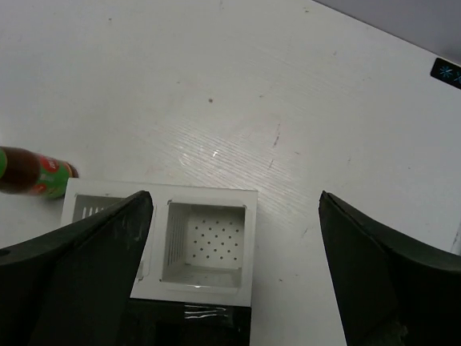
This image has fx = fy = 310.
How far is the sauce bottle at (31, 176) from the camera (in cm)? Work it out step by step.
Real span ≈ 4.6 cm
Opposite edges: (28, 194), (36, 154)
Apparent span = √((36 - 28)² + (194 - 154)²) = 41 px
Depth = focal length · real span / apparent span = 310 · 4.6 / 41 = 34.8 cm
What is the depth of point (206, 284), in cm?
29.4
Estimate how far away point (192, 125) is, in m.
0.450
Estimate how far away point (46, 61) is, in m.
0.469
